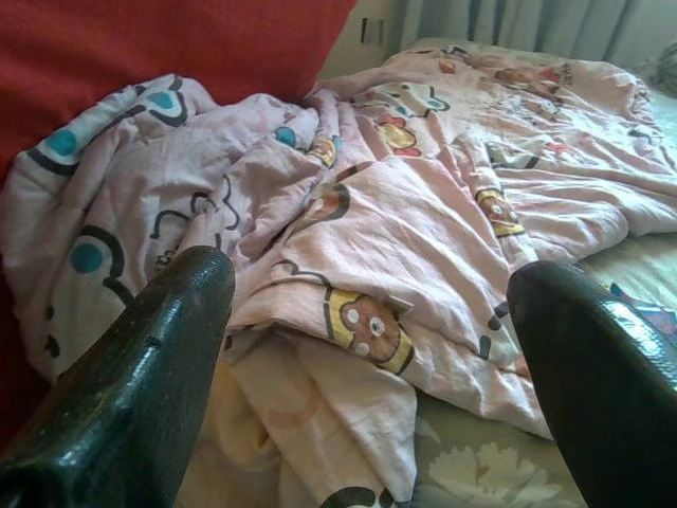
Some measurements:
Operator: i need the depth for the hanging blanket at pixel (x=360, y=243)
Tell me briefly.
Robot: Estimated at 344 millimetres.
Operator: Camera distance of the point at (x=253, y=473)? Answer in a sentence.
Robot: I'd estimate 306 millimetres.
Operator: What's the as-the-crow-flies distance from the hanging blanket at pixel (x=360, y=243) to the point at (x=95, y=276)? Tell me briefly.
Robot: About 229 millimetres apart.
Operator: how much behind the point at (x=202, y=370) is the point at (x=49, y=177)
Tell me briefly.
Robot: 290 millimetres farther.
Operator: Distance from camera: which is greater, the point at (x=95, y=276) or the point at (x=453, y=164)? Answer in a sentence.
Robot: That's the point at (x=453, y=164).
Operator: distance the point at (x=54, y=348) and the point at (x=453, y=164)
Tell me briefly.
Robot: roughly 459 millimetres
Operator: Tell me how far into the scene the point at (x=461, y=338) sits, measured from the camera. Tell me briefly.
Robot: Looks like 331 millimetres.
